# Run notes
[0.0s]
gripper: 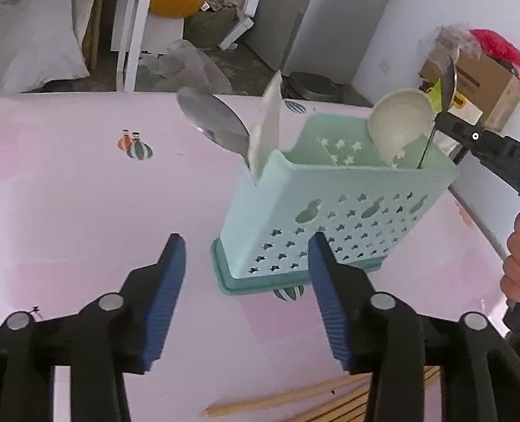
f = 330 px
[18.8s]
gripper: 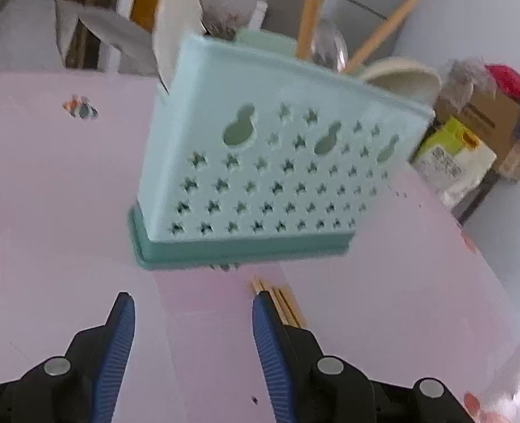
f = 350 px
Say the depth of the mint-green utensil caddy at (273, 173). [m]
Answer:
0.199 meters
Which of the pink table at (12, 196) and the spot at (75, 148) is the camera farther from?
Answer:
The spot at (75, 148)
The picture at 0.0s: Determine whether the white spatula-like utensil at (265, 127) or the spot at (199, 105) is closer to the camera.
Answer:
The white spatula-like utensil at (265, 127)
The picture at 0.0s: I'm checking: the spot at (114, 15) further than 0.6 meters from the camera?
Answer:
Yes
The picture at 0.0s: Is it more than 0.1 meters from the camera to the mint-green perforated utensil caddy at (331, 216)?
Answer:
Yes
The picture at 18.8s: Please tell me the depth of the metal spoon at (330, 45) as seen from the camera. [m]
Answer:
0.221 meters
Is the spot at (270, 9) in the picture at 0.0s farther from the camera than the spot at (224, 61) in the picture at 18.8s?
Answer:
Yes
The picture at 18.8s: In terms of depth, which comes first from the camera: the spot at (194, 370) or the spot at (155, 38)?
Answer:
The spot at (155, 38)
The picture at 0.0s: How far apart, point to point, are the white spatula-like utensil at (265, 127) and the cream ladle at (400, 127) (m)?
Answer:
0.129 meters
